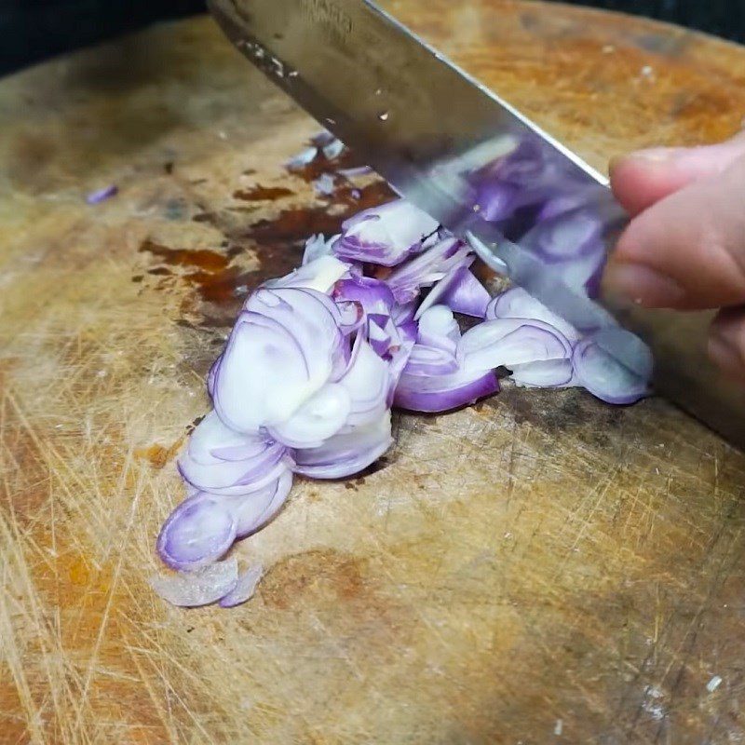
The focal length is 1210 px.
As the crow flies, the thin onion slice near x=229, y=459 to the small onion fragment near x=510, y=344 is 6.7 cm.
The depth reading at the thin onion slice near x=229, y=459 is 25.4 cm.
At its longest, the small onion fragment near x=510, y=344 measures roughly 2.4 cm.
